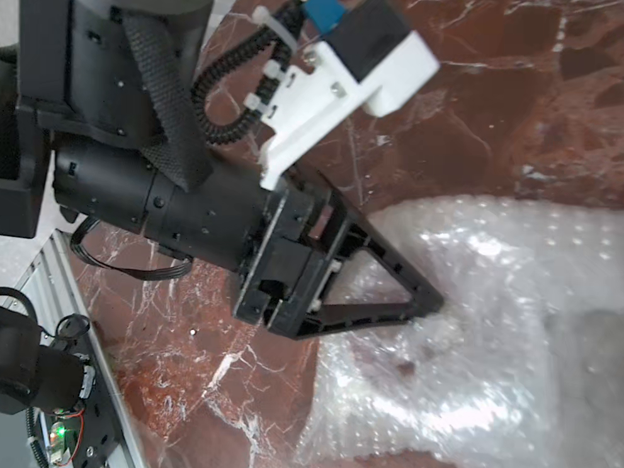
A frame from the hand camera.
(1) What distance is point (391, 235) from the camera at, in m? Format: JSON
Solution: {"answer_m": 0.255}
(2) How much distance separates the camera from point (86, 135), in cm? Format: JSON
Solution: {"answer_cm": 16.7}
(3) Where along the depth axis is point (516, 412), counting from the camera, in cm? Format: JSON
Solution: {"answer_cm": 19.3}
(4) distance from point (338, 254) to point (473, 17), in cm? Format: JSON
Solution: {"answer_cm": 29.0}
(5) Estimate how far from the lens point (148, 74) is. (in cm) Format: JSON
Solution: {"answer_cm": 14.7}
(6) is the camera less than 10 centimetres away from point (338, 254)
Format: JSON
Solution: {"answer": false}
